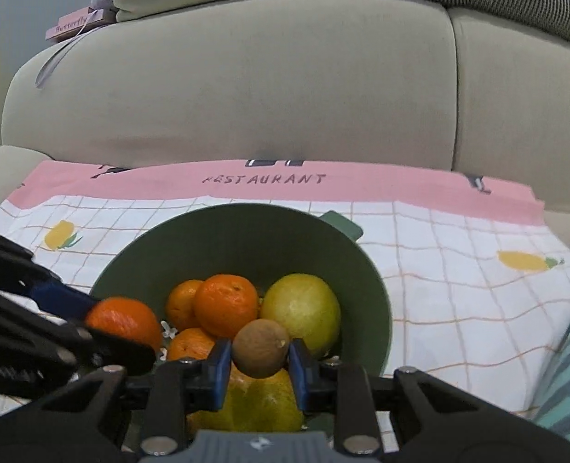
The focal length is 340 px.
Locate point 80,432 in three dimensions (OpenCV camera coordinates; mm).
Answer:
(-39, 38, 50)

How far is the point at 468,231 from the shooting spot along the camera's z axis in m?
0.37

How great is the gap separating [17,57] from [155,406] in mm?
1207

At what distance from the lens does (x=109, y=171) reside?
54.6 centimetres

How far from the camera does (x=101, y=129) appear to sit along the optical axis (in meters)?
0.56

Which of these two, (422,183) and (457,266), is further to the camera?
(422,183)

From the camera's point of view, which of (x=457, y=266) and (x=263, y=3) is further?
(x=263, y=3)

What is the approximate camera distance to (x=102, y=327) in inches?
5.96

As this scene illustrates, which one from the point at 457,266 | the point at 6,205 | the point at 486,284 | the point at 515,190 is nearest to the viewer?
the point at 486,284

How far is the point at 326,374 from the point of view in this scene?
3.89 inches

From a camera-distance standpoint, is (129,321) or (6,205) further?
(6,205)

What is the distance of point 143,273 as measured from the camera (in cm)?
24.8

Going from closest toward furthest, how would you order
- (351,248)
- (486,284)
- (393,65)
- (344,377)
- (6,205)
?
(344,377) < (351,248) < (486,284) < (393,65) < (6,205)

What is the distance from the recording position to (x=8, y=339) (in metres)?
0.08

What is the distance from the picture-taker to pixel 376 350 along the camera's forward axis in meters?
0.19

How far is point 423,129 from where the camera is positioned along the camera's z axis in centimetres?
46.7

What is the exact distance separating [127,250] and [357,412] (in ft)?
0.71

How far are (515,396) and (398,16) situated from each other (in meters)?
0.51

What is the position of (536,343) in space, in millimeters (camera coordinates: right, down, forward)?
(206, 84, 214)

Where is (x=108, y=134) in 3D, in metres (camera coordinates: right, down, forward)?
(-0.321, -0.188, 0.562)

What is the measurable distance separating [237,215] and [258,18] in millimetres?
380

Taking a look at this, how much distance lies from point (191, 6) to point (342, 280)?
1.836 feet

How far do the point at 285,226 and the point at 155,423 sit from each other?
217 mm
